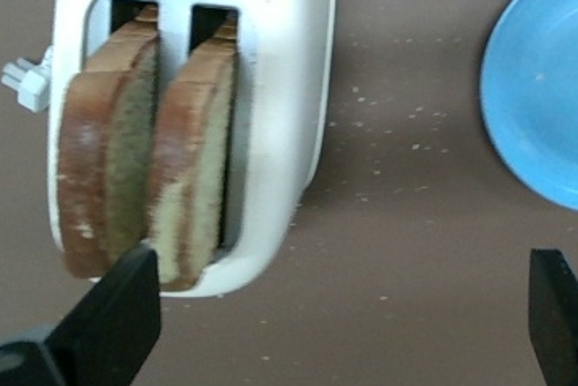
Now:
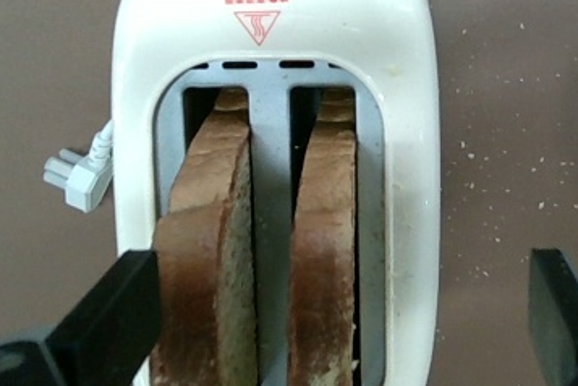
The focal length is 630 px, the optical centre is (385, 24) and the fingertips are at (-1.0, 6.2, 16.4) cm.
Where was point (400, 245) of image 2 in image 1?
[261, 130]
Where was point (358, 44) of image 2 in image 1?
out of view
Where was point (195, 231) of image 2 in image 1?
[99, 83]
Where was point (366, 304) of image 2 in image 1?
[234, 178]
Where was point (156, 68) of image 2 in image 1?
out of view
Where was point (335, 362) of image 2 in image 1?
[183, 177]
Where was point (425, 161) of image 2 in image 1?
[287, 70]
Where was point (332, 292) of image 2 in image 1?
[185, 130]
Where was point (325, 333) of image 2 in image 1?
[177, 156]
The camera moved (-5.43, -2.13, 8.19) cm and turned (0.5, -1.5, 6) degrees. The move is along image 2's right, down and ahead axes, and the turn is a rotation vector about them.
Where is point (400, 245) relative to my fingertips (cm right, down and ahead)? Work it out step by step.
Same point in image 1: (261, 130)
Lens distortion: small
With the camera's turn undone = (261, 130) rotated by (-0.5, 1.5, -6) degrees = (290, 147)
Shift in x = 290 - 400 = -110 px
Pixels from centre = 290 - 385 = -95 px
Depth = (focal length * move right - pixels from centre * move ahead) / shift = (630 * (-5.43) - (-95) * 8.19) / (-110) = (-3420.9 - (-778.05)) / (-110) = -2642.85 / (-110) = 24.0 cm
Right of the camera = (x - centre x) * depth / focal length = (400 - 385) * 24.0 / 630 = 0.6 cm
Down from the camera = (y - centre y) * depth / focal length = (245 - 24) * 24.0 / 630 = 8.4 cm
From the fingertips = (right, down, depth) - fingertips = (0.6, 8.4, 24.0) - (-1.0, 6.2, 16.4) = (1.6, 2.2, 7.6) cm
Between the fingers? no
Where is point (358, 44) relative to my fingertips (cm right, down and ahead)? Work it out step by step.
Same point in image 1: out of view, so can't triangulate
Estimated depth ~ 23.4 cm
Right of the camera = (x - centre x) * depth / focal length = (358 - 385) * 23.4 / 630 = -1.0 cm
Down from the camera = (y - centre y) * depth / focal length = (44 - 24) * 23.4 / 630 = 0.7 cm
From the fingertips = (right, down, depth) - fingertips = (-1.0, 0.7, 23.4) - (-1.0, 6.2, 16.4) = (0.0, -5.5, 7.0) cm
Between the fingers? no
